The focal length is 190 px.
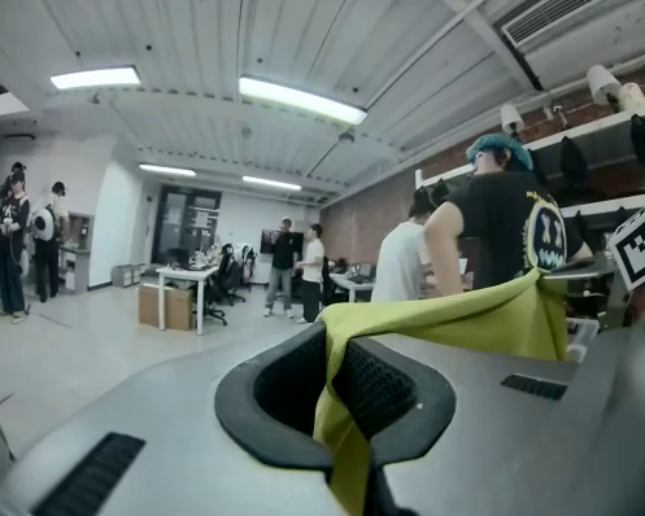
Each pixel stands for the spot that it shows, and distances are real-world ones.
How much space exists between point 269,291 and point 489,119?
12.164ft

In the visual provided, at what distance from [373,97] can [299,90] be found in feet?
2.876

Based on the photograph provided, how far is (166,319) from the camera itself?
6.537 feet

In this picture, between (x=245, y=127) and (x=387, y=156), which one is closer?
(x=245, y=127)

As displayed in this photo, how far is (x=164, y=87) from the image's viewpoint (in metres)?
1.335

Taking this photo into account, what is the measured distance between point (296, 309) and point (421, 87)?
370.9 centimetres

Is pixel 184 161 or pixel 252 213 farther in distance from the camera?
pixel 252 213

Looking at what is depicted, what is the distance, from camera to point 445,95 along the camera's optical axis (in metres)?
1.380

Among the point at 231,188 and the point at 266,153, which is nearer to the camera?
the point at 266,153

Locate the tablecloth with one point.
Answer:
[448, 323]

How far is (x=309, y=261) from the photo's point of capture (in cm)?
285.6

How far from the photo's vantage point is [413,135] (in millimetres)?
2198

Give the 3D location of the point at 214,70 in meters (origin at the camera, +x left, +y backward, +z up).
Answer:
(1.090, -1.249, 1.808)

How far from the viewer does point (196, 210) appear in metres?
4.164

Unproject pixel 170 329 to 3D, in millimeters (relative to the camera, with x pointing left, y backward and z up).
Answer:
(1799, -1988, -922)

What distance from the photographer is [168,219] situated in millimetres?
4008

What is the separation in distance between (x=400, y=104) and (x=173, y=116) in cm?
300.6

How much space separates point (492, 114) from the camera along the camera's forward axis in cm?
120.6
